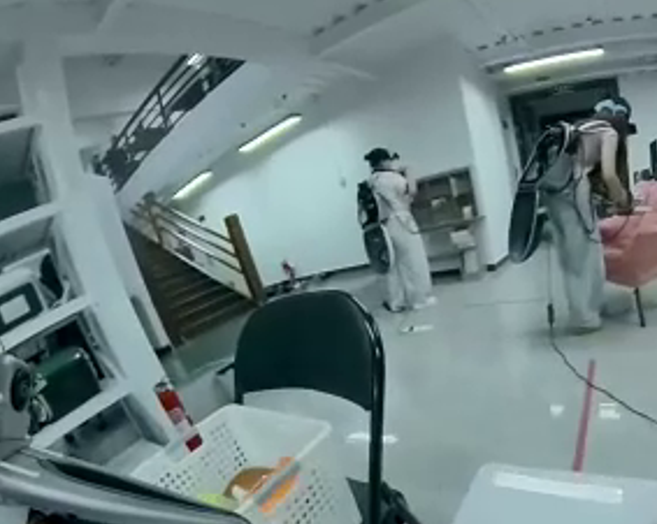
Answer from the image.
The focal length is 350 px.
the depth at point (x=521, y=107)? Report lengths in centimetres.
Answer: I'd estimate 558.7 cm.
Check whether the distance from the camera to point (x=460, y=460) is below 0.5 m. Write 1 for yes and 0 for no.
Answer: 0
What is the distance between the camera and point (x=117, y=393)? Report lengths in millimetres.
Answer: Somewhere near 1524 mm.
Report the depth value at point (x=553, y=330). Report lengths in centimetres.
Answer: Depth: 186.8 cm.
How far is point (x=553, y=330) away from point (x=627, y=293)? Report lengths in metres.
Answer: It comes to 0.909 m.
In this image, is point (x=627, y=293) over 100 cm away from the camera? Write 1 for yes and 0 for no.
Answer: 1
